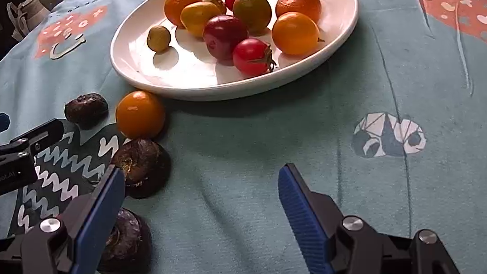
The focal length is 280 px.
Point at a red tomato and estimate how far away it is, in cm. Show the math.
Pixel: (251, 56)
Edge pixels: (233, 62), (271, 52)
Size in the image = √((271 − 233)² + (62 − 52)²) = 39 px
True size ≈ 3.1 cm
Depth = focal length × true size ÷ size in the image = 280 × 3.1 ÷ 39 = 22.3 cm
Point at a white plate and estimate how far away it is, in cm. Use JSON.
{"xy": [185, 72], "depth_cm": 25.8}
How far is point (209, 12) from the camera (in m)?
0.268
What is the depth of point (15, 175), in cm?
13.9
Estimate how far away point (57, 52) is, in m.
0.389
